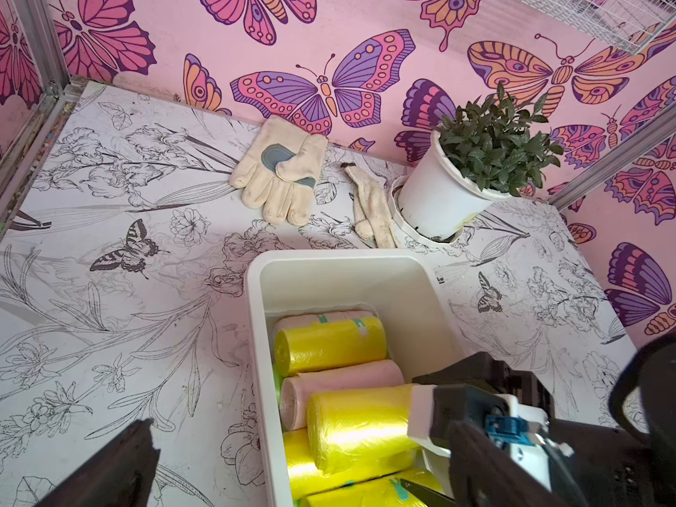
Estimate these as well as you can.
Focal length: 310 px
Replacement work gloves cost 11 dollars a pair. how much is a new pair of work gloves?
A new pair costs 11 dollars.
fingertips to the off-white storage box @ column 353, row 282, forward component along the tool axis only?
249mm more.
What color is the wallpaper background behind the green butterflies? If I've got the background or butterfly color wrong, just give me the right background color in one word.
Pink
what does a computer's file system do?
It organizes how files are stored, named and found on a drive.
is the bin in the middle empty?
No, it has several plastic rolls in it.
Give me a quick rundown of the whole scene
A gripper is reaching into a pale bin holding yellow and pinkish plastic rolls, on a white surface printed with line-drawn flowers. Behind the bin are some cream work gloves and a leafy potted plant. The walls are covered in a bold butterfly pattern.
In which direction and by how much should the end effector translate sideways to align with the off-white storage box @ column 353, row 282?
About 58mm right.
